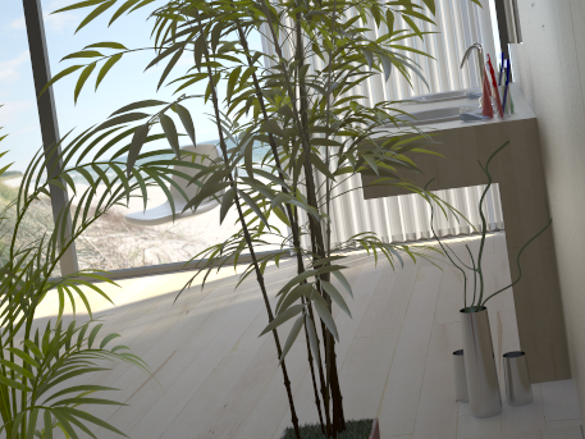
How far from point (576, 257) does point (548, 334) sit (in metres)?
1.28

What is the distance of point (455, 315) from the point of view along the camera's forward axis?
4.30 m

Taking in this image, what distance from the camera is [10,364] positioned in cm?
226

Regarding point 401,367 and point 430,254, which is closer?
point 401,367

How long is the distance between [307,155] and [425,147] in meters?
1.08

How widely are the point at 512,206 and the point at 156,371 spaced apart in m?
1.56

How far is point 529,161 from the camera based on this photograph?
325cm

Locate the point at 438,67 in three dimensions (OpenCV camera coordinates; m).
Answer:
(0.74, -0.77, 5.73)

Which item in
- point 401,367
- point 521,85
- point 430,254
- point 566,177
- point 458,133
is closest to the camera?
point 566,177

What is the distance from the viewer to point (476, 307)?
10.2 ft

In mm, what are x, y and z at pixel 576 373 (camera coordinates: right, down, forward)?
(707, 383, 2831)

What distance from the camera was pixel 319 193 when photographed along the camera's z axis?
232 inches

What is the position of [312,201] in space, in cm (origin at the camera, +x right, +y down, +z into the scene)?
(4, -4, 232)

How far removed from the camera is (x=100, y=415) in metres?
3.79

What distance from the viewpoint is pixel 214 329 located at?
472 centimetres

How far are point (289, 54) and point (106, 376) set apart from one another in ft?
7.14

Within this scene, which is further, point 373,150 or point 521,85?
point 521,85

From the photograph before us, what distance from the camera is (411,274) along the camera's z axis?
517cm

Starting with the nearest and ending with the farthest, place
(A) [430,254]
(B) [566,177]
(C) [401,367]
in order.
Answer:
1. (B) [566,177]
2. (C) [401,367]
3. (A) [430,254]

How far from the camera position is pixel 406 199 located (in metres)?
5.84

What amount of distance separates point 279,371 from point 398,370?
443 millimetres

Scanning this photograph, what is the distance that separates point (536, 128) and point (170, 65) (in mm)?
1582

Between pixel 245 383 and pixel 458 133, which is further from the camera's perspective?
pixel 245 383
